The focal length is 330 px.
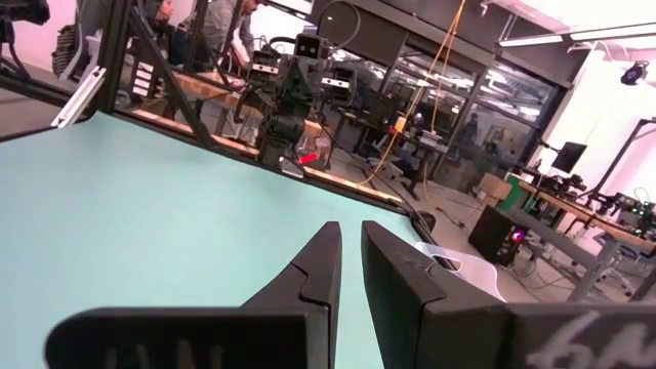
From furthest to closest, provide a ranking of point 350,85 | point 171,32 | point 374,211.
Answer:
1. point 171,32
2. point 374,211
3. point 350,85

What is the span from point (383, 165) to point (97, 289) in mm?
4799

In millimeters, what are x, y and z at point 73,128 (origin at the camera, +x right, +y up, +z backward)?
(-448, 93, -586)

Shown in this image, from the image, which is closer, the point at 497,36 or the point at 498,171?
the point at 497,36

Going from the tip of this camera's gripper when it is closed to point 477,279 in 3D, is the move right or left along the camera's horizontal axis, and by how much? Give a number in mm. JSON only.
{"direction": "right", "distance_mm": 218}

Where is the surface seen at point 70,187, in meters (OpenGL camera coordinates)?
(-0.321, -0.008, -0.415)

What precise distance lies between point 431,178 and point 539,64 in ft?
7.35

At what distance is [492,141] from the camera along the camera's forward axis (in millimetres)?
5060

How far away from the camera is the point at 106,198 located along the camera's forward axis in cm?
42.3

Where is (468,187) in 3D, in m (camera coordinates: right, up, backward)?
(2.253, -0.093, -5.247)

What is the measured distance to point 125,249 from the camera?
34.8 centimetres

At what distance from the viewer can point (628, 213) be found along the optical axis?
2.86 metres

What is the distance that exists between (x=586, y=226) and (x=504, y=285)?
1.02 m

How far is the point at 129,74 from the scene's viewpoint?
1683mm

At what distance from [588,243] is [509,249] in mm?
663

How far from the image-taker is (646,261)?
9.238ft

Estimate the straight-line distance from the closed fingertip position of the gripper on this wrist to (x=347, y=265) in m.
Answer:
0.40

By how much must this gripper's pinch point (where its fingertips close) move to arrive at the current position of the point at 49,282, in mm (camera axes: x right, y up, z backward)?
(-241, -66, -167)

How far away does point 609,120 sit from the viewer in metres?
4.15

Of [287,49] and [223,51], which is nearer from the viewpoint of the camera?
[287,49]

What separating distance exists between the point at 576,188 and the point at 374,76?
2747 millimetres

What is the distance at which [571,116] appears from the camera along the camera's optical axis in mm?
4683

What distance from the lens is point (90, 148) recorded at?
54.2cm

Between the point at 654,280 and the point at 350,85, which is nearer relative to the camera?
the point at 350,85

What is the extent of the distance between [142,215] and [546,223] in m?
3.97

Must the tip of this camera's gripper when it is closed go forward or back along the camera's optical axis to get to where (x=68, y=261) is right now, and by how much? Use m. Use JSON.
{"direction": "forward", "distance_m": 0.195}

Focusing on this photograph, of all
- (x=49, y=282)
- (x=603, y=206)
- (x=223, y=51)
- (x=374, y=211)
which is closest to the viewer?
(x=49, y=282)
